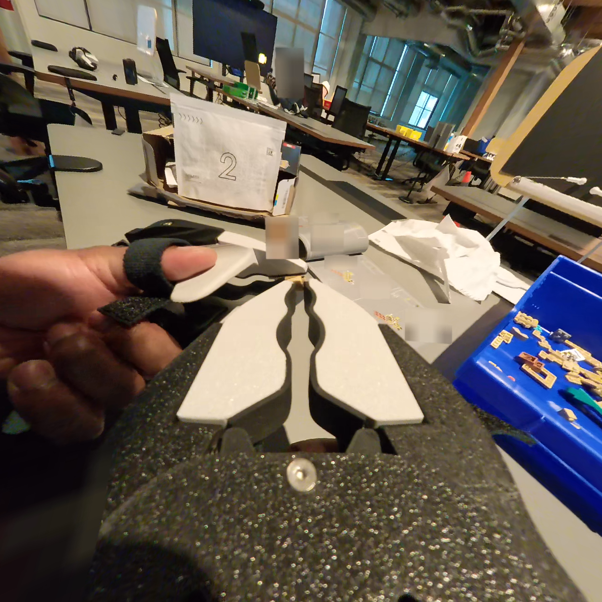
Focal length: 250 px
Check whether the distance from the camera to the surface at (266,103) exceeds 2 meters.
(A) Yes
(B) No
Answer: (A)
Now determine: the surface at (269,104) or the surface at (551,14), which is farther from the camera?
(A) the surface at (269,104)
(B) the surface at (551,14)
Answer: (B)
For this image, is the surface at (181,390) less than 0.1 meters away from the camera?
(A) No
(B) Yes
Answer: (B)
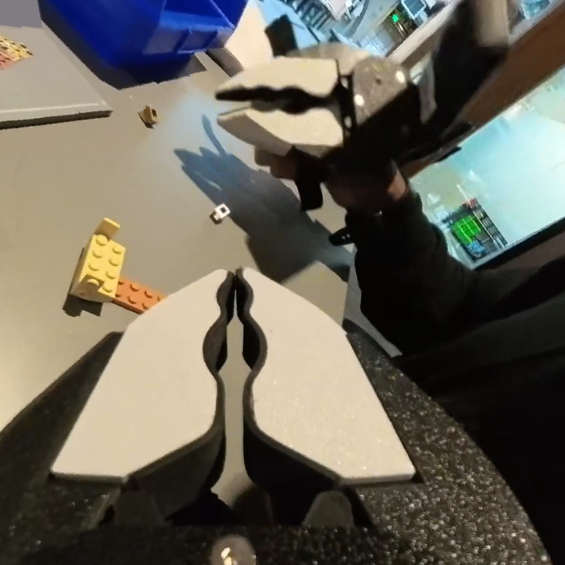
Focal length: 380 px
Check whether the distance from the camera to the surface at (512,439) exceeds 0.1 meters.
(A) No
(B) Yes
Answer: (B)
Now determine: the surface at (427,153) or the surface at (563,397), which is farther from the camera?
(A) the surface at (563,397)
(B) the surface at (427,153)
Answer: (B)
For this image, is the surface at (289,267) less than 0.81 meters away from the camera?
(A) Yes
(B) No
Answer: (A)
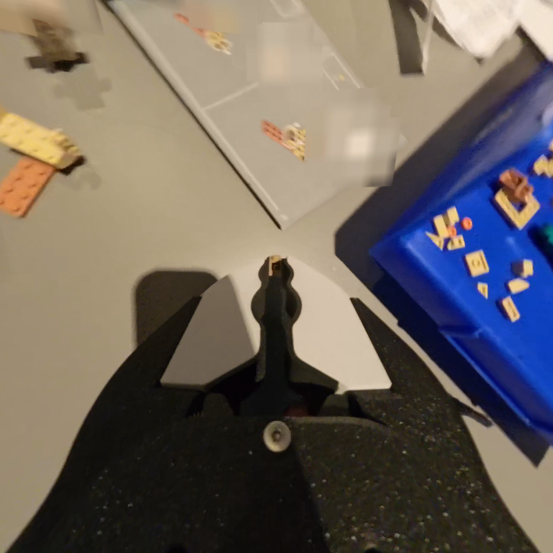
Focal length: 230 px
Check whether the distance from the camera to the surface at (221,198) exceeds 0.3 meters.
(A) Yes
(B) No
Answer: (B)
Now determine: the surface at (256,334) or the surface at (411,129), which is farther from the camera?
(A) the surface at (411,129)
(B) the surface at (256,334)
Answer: (A)
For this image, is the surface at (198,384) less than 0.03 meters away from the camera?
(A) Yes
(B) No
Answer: (B)
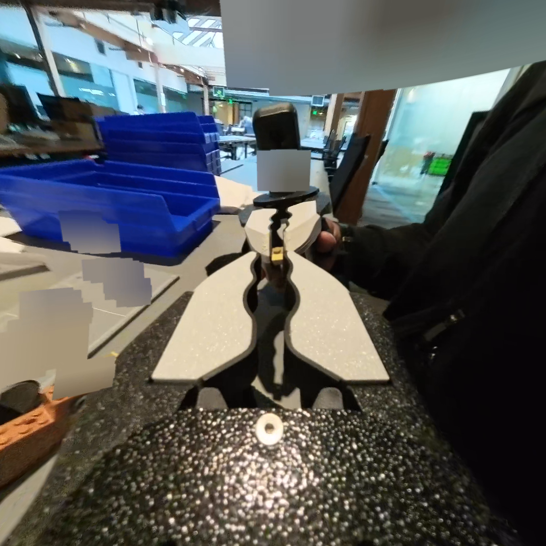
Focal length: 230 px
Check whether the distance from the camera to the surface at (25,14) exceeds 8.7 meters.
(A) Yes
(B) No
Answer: (B)
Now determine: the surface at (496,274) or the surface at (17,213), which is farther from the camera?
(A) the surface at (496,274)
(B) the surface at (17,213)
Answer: (B)
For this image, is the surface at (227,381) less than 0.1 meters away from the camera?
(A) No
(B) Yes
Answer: (B)
